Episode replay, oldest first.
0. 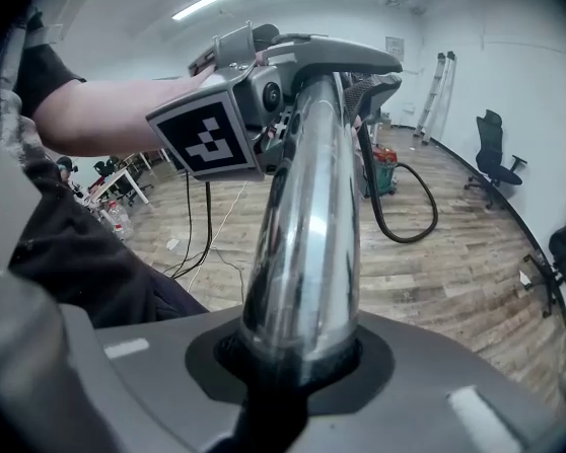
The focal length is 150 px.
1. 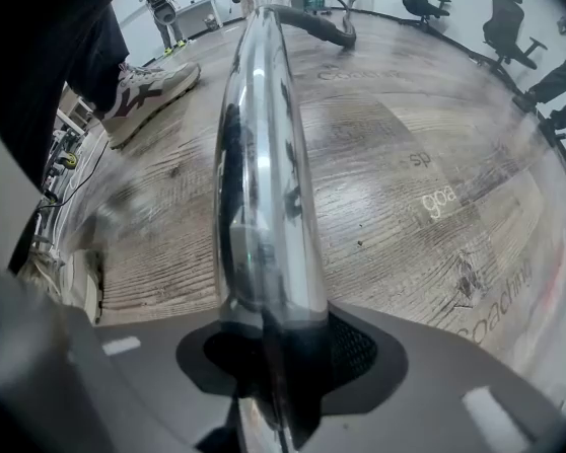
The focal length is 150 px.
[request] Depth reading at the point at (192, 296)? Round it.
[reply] roughly 0.11 m
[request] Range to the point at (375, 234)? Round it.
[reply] roughly 0.11 m
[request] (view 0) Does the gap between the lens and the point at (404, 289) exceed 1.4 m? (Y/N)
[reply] N
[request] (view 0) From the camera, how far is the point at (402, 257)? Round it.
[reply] roughly 0.90 m
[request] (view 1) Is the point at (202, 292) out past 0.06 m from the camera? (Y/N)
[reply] Y
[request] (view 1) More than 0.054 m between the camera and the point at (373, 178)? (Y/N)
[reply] Y
